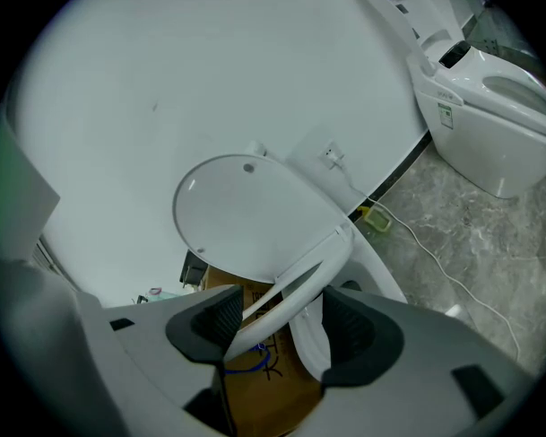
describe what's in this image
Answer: A wrist camera view of a two-fingered gripper with black ribbed fingertips at a white seat and raised lid, with a white wall, grey floor and another white toilet at the upper right.
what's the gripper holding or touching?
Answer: looks like a white toilet seat
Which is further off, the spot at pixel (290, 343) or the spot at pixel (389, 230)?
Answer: spot at pixel (389, 230)
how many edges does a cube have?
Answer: 12 edges
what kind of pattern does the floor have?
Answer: It has a grey, mottled, marble-like pattern with lighter veins.
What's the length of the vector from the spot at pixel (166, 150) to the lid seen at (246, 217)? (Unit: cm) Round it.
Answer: 39
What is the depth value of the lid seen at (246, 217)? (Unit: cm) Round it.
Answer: 32
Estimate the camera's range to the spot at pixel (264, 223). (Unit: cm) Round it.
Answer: 33
